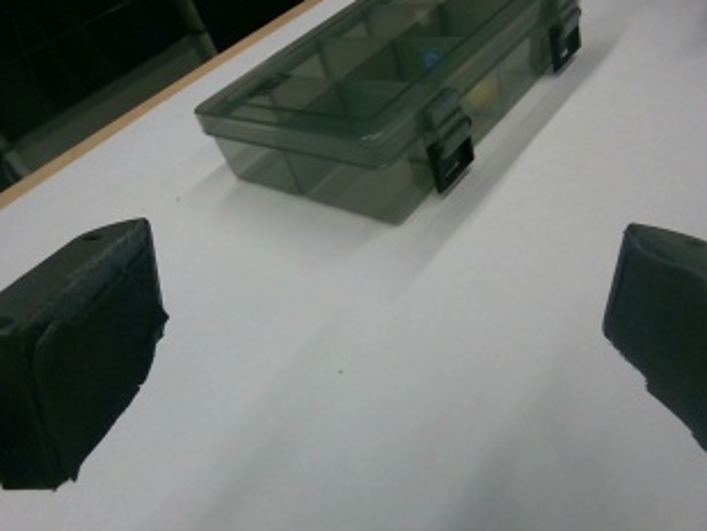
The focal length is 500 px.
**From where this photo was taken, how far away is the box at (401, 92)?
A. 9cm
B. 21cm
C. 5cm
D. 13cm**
B

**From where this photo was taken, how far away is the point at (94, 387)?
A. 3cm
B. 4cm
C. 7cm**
C

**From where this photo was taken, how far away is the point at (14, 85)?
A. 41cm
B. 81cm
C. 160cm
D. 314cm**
C

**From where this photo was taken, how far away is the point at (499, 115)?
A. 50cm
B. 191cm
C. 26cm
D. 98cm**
C

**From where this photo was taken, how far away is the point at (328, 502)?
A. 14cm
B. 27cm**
A

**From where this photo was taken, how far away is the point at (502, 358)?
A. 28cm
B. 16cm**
B

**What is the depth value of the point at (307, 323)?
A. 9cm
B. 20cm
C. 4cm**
B

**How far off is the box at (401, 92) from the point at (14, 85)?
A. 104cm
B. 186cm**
B

